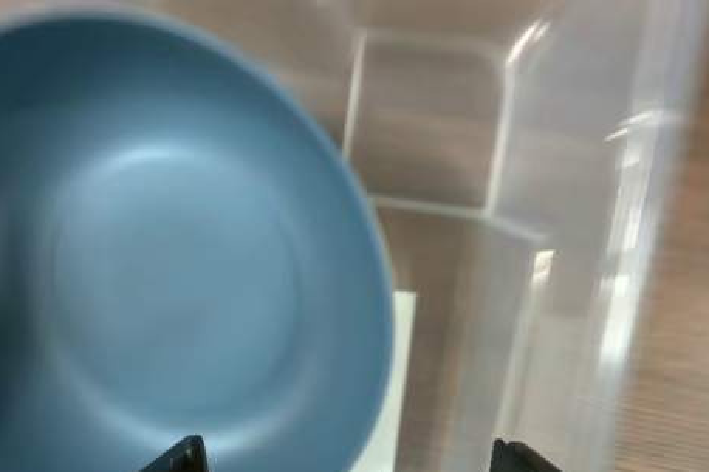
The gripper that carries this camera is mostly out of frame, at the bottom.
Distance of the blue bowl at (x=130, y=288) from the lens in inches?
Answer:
9.3
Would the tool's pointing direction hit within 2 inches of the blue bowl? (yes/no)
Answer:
No.
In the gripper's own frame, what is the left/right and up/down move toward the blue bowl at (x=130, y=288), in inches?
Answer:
4.3 to the left and 1.2 down
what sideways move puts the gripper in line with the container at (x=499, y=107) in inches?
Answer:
2.3 to the right
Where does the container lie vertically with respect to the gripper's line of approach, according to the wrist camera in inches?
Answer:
1.9 up
